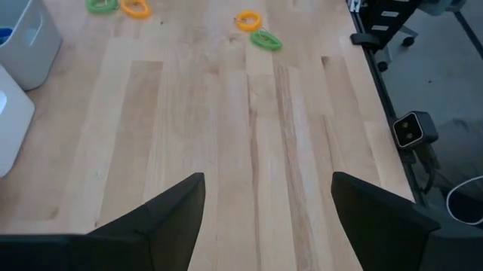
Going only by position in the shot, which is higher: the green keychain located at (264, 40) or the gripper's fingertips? The green keychain located at (264, 40).
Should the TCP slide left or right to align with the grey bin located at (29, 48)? Left.
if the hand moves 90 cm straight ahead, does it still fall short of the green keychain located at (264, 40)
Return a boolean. false
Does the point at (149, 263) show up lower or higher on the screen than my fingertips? Lower.
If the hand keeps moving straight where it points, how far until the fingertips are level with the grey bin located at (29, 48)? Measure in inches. 9.6 in.
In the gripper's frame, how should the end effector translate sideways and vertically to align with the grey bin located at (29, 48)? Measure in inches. 11.6 in to the left / 2.3 in up.
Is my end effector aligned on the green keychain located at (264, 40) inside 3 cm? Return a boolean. false
